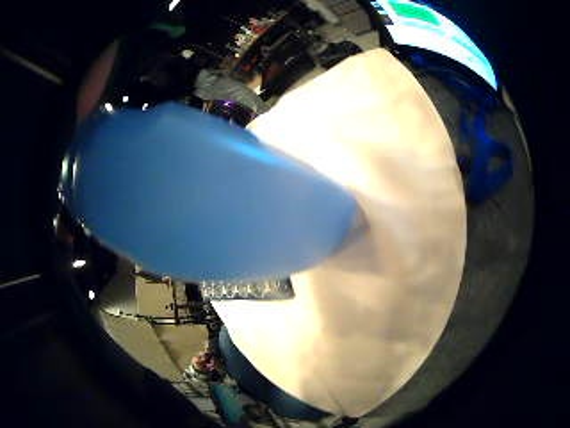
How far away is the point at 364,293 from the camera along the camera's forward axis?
6.2 centimetres
